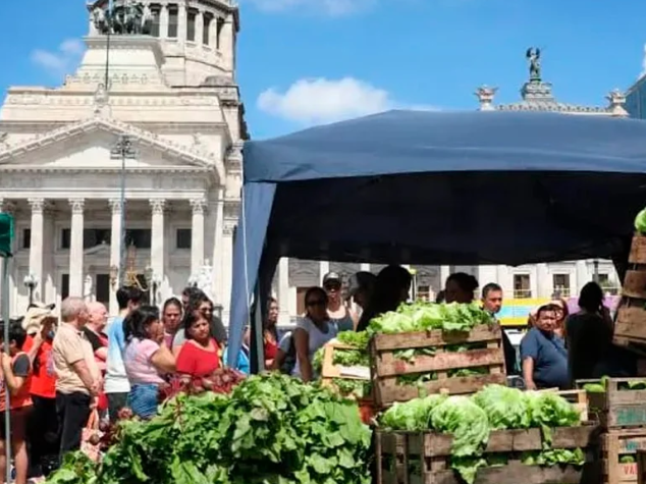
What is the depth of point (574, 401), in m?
5.934
